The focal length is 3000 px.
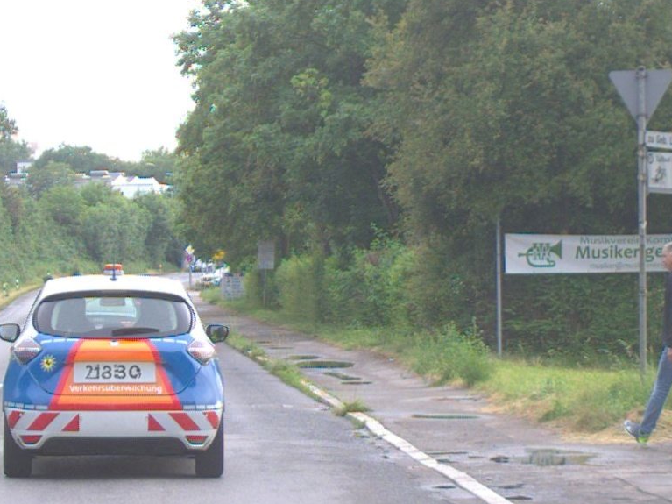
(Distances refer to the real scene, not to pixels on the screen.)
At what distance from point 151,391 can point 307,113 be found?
56851 mm

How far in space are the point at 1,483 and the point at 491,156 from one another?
30127 mm

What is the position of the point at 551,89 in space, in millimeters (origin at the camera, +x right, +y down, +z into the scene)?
(3649, -2728, 51319)

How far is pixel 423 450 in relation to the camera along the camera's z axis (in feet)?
87.0

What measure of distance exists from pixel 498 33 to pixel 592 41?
1765 mm

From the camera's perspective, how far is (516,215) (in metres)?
52.2

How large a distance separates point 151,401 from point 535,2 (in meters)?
29.5

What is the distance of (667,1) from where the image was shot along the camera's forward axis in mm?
51253

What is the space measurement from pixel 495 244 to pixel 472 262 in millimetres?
1165

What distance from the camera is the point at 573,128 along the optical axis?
5102cm

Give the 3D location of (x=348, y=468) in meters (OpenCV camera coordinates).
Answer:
(0.10, 1.72, 24.08)

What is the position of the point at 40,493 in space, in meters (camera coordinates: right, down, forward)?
(-2.10, 1.71, 21.25)

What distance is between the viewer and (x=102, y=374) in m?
21.9

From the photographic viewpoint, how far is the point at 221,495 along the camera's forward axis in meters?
21.3

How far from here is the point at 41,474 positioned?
22031 millimetres

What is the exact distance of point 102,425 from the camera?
70.6ft

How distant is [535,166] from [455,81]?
4.08m

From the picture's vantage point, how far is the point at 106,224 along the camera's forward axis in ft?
71.4
